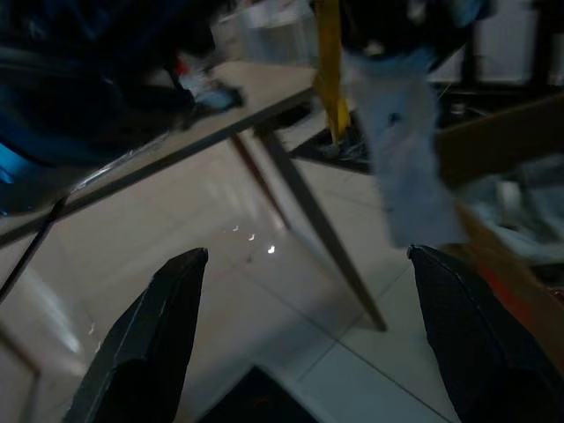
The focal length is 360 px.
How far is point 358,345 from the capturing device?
3.295ft

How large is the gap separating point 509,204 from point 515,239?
0.195ft

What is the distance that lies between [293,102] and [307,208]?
26.5 cm

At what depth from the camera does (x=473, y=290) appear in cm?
8.0

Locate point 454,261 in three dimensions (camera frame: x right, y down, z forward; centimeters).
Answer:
(4.5, 1.3, 9.2)

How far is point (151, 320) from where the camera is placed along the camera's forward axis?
0.073m

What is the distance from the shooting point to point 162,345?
0.071 metres

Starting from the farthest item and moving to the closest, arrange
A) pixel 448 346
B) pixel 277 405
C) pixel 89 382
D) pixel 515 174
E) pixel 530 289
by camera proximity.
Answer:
1. pixel 277 405
2. pixel 515 174
3. pixel 530 289
4. pixel 448 346
5. pixel 89 382

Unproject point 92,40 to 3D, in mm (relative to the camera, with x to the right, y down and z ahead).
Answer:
(-54, -49, 106)

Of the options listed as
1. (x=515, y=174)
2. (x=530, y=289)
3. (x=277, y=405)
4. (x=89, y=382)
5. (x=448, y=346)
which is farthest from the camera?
(x=277, y=405)

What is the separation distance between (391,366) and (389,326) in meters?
0.123

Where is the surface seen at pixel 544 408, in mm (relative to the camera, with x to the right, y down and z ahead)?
(45, 34, 62)

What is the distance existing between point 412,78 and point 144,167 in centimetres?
49.2

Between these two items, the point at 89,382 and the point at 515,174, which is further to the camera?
the point at 515,174

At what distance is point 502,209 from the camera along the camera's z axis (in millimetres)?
618

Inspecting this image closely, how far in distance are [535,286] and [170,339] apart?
0.392m

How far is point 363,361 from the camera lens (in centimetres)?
95.5

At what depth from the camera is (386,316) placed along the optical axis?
104.1cm

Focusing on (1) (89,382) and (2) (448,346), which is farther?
(2) (448,346)

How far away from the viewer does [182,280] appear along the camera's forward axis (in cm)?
8.7

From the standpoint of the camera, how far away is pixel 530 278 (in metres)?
0.358

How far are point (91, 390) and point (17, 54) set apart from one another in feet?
0.300

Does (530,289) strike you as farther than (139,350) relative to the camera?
Yes
